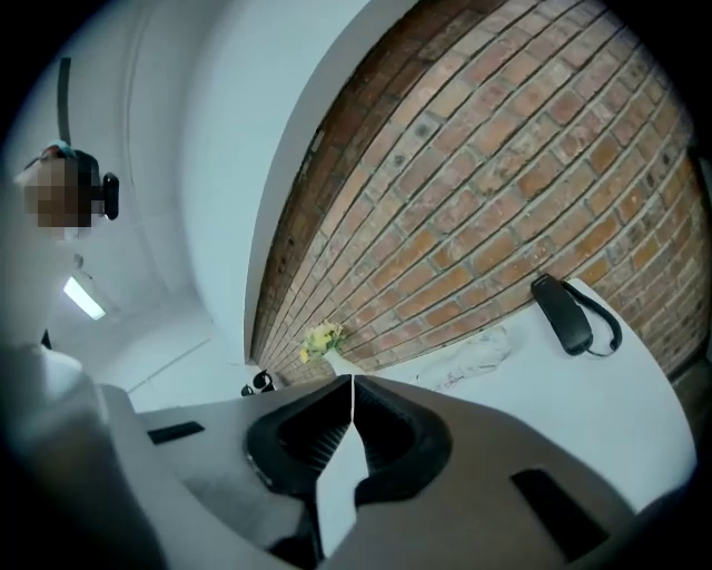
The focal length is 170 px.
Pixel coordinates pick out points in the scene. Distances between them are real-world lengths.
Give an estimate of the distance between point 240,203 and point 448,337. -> 77.7 centimeters.
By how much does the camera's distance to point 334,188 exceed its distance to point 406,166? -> 11.5 centimeters.
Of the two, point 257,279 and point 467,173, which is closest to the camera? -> Point 467,173.
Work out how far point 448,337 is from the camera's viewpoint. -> 42.2 centimeters.
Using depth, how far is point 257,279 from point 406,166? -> 76.7 centimeters.
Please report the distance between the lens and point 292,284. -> 72.7 centimeters.
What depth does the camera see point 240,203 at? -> 47.1 centimeters.
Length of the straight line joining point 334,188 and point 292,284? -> 45.6 centimeters.
